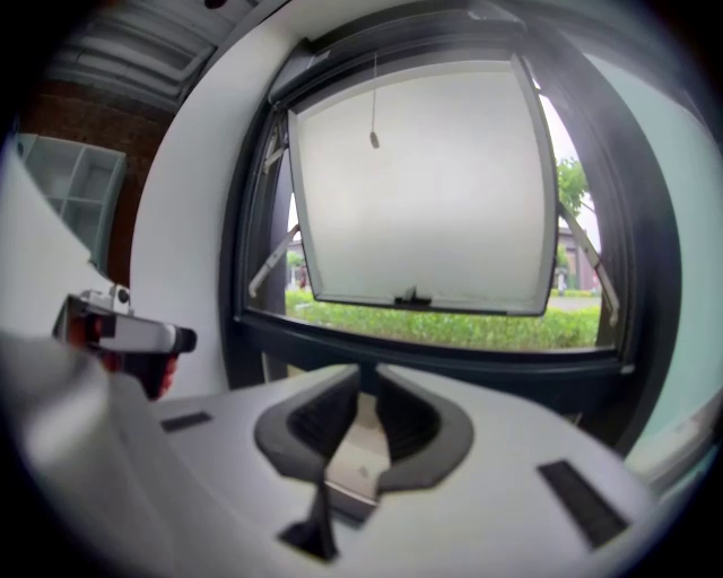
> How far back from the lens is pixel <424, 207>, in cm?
Estimated at 45 cm.
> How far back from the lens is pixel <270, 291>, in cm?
Estimated at 56 cm.
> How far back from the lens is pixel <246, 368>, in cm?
Estimated at 45 cm.
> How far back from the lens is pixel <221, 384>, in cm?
Estimated at 40 cm.
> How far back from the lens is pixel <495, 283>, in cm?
Estimated at 42 cm.
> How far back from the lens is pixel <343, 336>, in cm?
Estimated at 28 cm.
